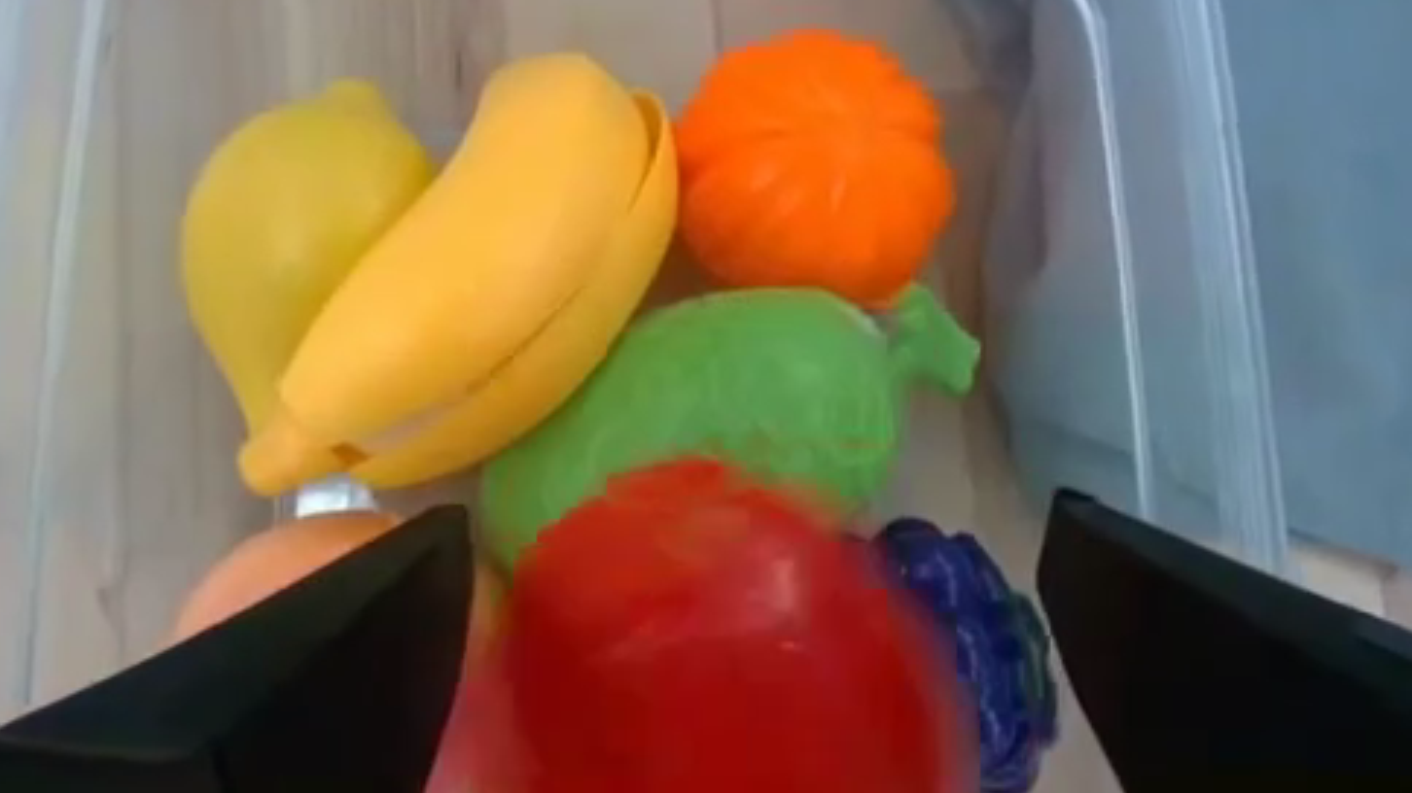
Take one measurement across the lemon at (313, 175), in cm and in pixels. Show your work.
Real size ≈ 5.0 cm
Endpoints: (201, 339), (375, 87)
Size in the image = √((375 − 201)² + (339 − 87)²) = 306 px
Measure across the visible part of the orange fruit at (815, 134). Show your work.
Real size ≈ 4.6 cm
Endpoints: (815, 30), (815, 284)
Size in the image = 284 − 30 = 254 px
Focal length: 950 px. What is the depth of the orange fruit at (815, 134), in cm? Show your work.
Depth = focal length × real size ÷ size in the image = 950 × 4.6 ÷ 254 = 17.2 cm
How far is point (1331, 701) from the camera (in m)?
0.064
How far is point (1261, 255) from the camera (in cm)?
19.5
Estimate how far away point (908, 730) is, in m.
0.102
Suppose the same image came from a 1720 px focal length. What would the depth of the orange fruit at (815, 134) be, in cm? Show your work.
Depth = focal length × real size ÷ size in the image = 1720 × 4.6 ÷ 254 = 31.1 cm
